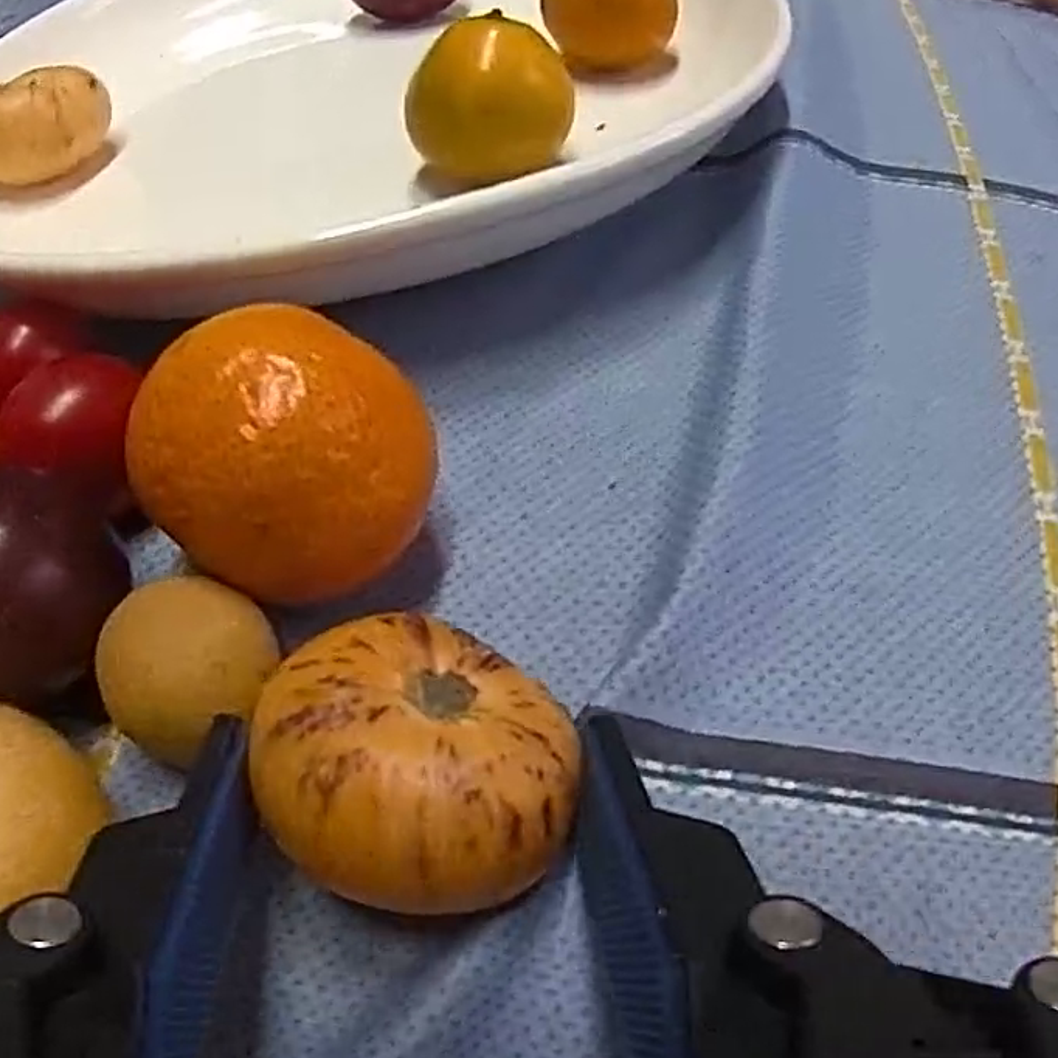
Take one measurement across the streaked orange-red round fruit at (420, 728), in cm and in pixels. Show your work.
Actual span ≈ 3.6 cm
Edge pixels: (378, 909), (446, 623)
Apparent span = √((446 − 378)² + (909 − 623)²) = 294 px
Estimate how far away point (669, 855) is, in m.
0.088
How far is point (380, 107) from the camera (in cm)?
25.6
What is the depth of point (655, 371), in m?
0.178
